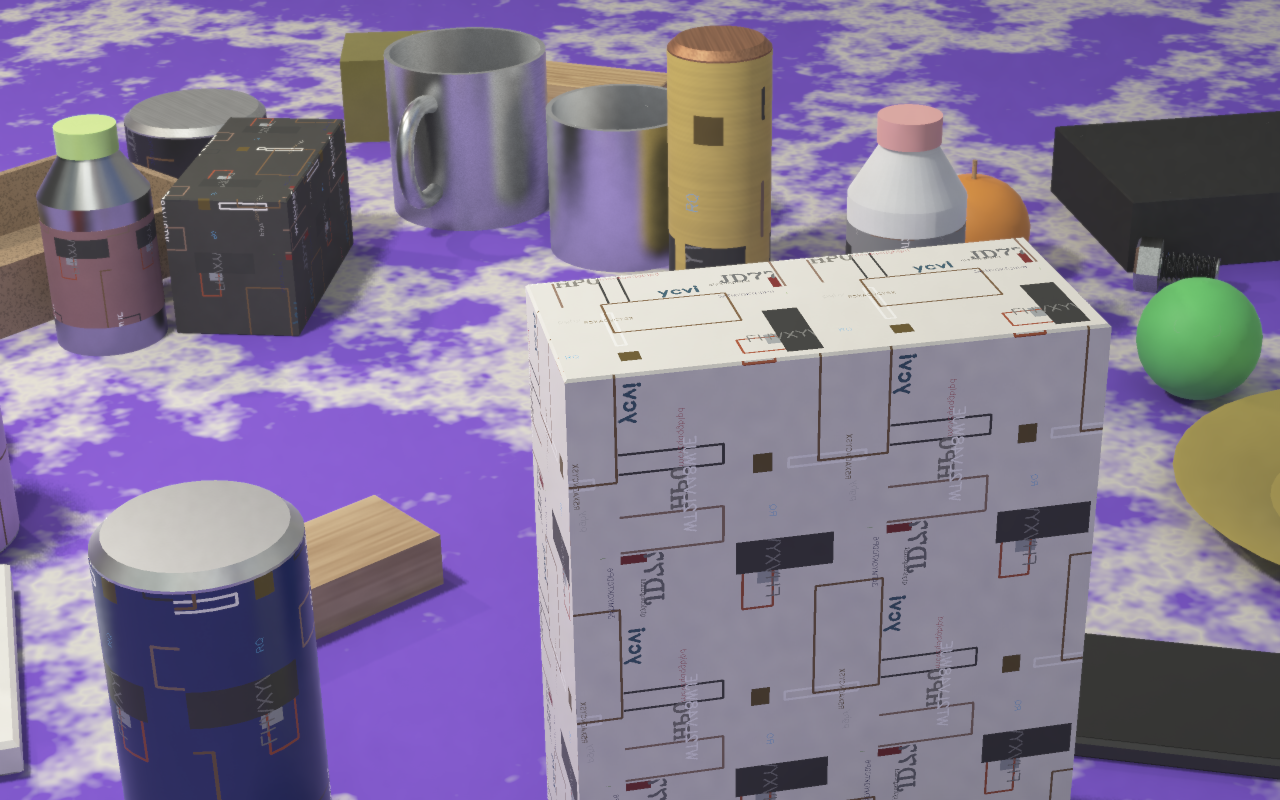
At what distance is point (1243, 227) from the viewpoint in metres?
1.14

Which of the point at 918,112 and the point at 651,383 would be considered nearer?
the point at 651,383

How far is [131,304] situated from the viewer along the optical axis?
1.06m

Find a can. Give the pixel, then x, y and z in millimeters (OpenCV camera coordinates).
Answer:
[719, 147], at (40, -126, 1072)

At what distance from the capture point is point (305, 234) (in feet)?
3.57

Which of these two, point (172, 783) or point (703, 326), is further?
point (172, 783)

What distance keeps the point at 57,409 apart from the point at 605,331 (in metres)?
0.50

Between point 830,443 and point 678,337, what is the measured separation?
51mm

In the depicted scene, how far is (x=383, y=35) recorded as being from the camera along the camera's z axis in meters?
1.37

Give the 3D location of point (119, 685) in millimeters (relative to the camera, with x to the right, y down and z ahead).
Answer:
(-160, 88, 660)

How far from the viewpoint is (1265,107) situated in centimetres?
137.9

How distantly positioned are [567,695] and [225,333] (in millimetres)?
513

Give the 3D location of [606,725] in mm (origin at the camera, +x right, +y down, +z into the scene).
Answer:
(-10, 93, 612)

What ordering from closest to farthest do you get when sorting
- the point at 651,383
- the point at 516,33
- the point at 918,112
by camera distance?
1. the point at 651,383
2. the point at 918,112
3. the point at 516,33

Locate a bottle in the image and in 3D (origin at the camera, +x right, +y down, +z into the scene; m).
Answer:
[100, 243], at (-0.261, -0.076, 1.040)

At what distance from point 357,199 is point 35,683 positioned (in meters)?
0.51

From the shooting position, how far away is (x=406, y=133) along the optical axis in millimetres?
1155

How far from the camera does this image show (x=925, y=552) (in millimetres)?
609

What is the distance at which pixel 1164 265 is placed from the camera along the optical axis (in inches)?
43.68
